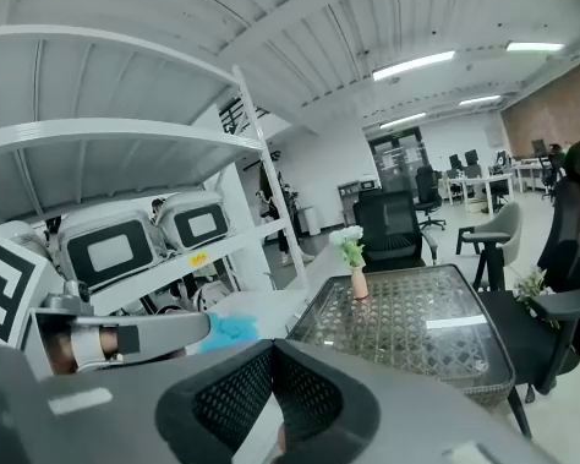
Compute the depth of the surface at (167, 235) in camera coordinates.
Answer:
I'd say 0.63 m.
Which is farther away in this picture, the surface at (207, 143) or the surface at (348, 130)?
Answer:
It's the surface at (348, 130).
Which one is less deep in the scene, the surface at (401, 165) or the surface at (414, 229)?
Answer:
Should be the surface at (414, 229).
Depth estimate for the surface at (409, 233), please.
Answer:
About 1.29 m.
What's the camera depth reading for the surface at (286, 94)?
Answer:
It's roughly 2.79 m from the lens.
